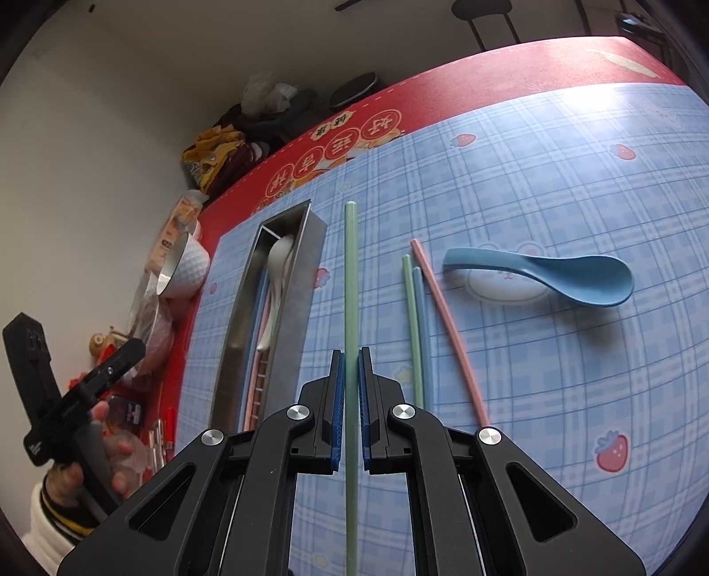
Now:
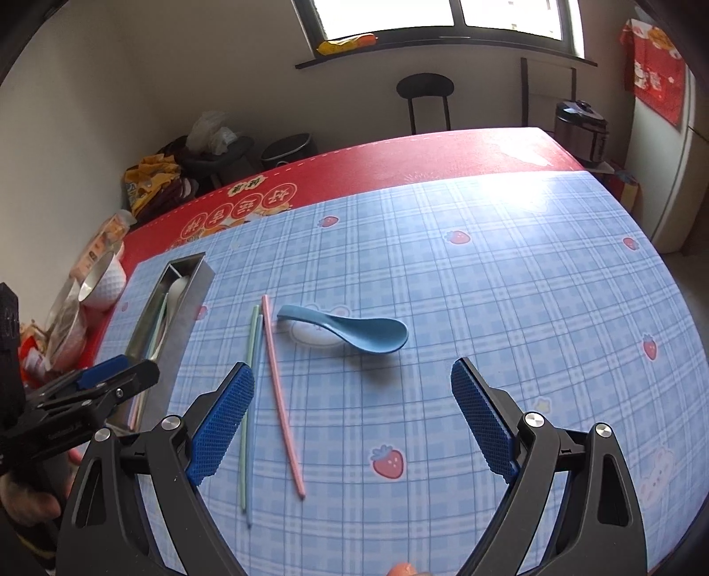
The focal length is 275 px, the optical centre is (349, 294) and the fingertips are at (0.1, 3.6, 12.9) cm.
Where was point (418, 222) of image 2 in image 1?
[574, 134]
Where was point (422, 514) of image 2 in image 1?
[634, 508]
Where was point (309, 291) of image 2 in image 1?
[477, 226]
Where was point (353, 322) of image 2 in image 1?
[555, 264]
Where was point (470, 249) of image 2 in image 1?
[640, 166]
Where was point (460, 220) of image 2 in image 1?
[615, 132]
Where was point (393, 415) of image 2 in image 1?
[619, 389]
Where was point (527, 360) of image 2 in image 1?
out of view
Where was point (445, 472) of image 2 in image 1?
[661, 452]
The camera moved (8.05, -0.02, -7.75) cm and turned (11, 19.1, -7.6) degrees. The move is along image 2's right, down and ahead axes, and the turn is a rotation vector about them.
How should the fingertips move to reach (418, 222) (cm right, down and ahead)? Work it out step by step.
In image 1: (574, 134)
Lens distortion: too large to triangulate
Estimated depth ≈ 33.2 cm
Right of the camera ≈ 8.8 cm
Down from the camera ≈ -9.1 cm
From the fingertips = (right, down, depth) − fingertips = (8.8, -9.1, 33.2) − (0.1, 3.6, 12.9) = (8.7, -12.7, 20.3) cm
Between the fingers? no
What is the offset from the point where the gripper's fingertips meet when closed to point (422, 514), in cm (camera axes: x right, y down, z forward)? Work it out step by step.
In image 1: (634, 508)
Lens distortion: too large to triangulate
Estimated depth ≈ 14.9 cm
Right of the camera ≈ 5.4 cm
Down from the camera ≈ 16.4 cm
From the fingertips = (right, down, depth) − fingertips = (5.4, 16.4, 14.9) − (0.1, 3.6, 12.9) = (5.3, 12.8, 2.0) cm
Between the fingers? no
